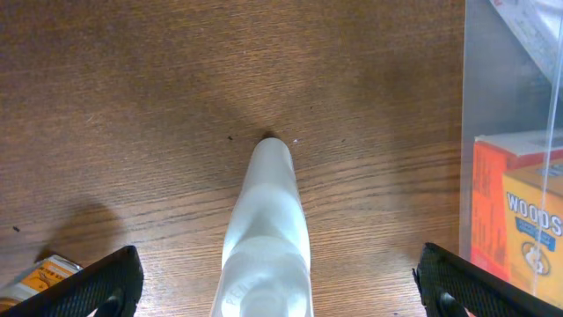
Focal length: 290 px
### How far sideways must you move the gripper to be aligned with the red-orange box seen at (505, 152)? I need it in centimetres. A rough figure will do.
right 13 cm

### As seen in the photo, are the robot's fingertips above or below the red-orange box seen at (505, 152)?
below

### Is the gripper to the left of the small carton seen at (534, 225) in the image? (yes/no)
yes

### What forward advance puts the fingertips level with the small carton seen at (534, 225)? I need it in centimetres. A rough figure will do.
4 cm

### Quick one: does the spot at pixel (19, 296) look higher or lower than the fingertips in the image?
lower

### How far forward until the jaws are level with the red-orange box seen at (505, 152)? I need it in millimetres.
75 mm

